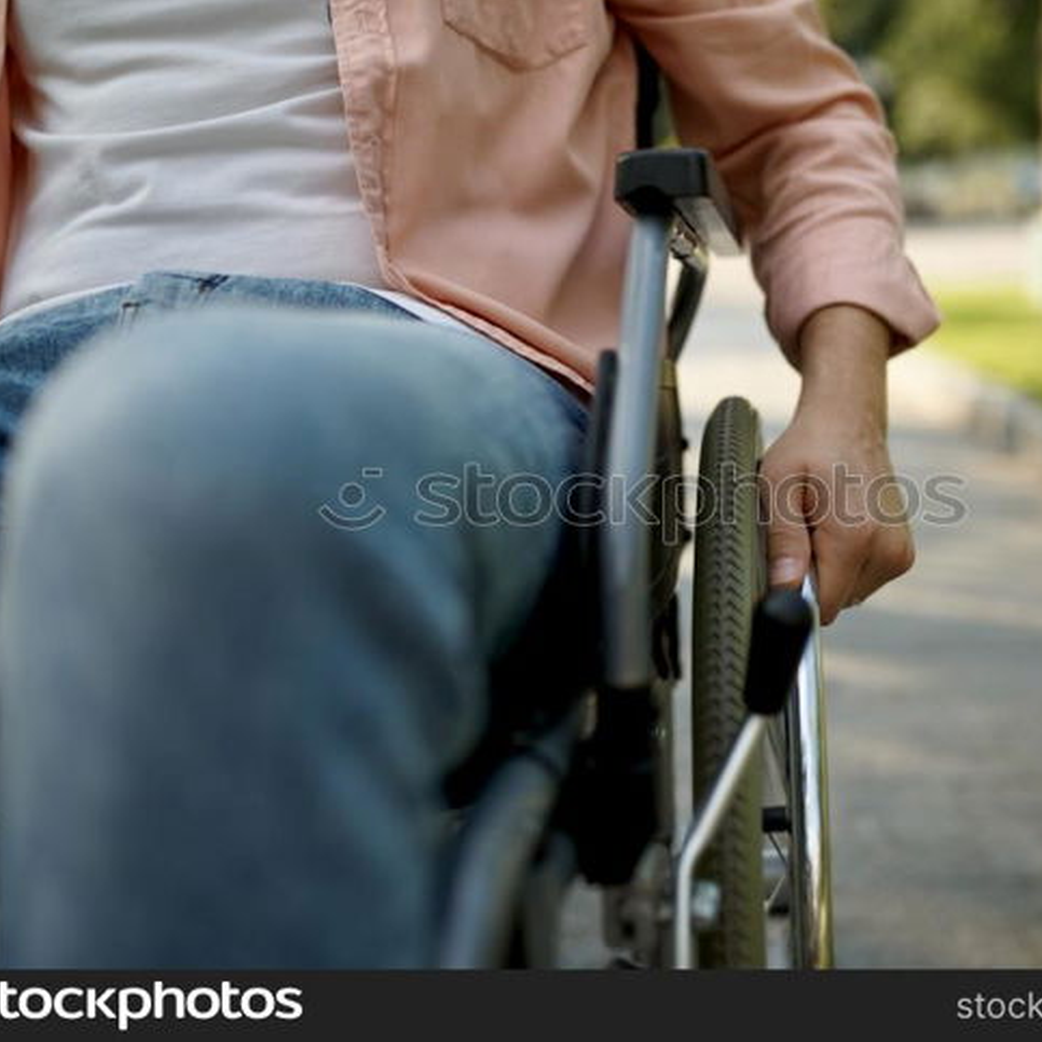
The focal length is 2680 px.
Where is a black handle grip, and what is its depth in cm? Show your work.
Pixel: (775, 650)
Edge pixels: (760, 715), (790, 590)
Apparent size = √((790 - 760)² + (715 - 590)²) = 129 px
Physical size ≈ 6.7 cm
Depth = focal length · physical size / apparent size = 2680 · 6.7 / 129 = 139.2 cm
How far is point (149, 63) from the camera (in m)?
1.697
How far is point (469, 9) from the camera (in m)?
1.711
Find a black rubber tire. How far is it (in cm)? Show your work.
Pixel: (725, 674)
Edge pixels: (725, 402), (730, 963)
Apparent size = √((730 - 725)² + (963 - 402)²) = 561 px
Physical size ≈ 32.0 cm
Depth = focal length · physical size / apparent size = 2680 · 32.0 / 561 = 152.9 cm
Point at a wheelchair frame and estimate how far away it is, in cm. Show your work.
Pixel: (639, 680)
Edge pixels: (620, 952), (691, 149)
Apparent size = √((691 - 620)² + (952 - 149)²) = 806 px
Physical size ≈ 41.1 cm
Depth = focal length · physical size / apparent size = 2680 · 41.1 / 806 = 136.7 cm
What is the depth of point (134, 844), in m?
1.089
